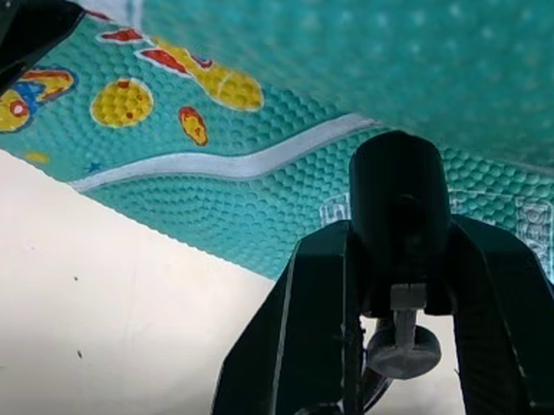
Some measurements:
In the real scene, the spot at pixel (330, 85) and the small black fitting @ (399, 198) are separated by 34 mm, point to point.
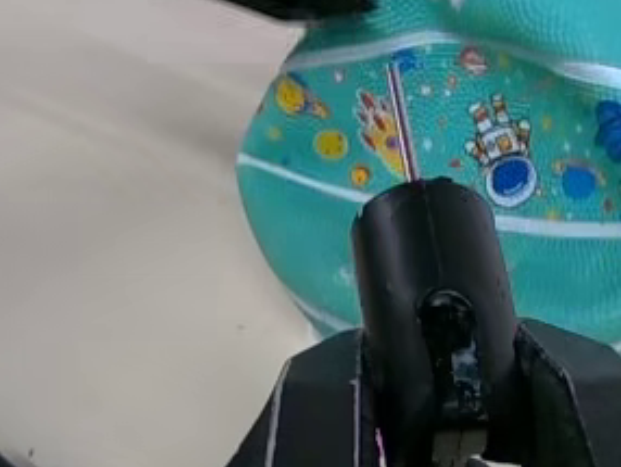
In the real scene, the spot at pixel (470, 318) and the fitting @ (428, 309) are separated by 4 mm, point to point.
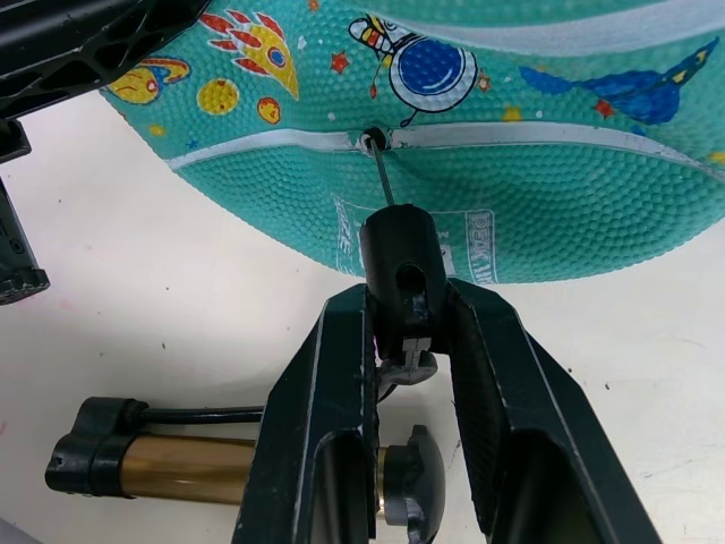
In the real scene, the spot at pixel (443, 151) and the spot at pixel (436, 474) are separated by 138 mm, point to point.
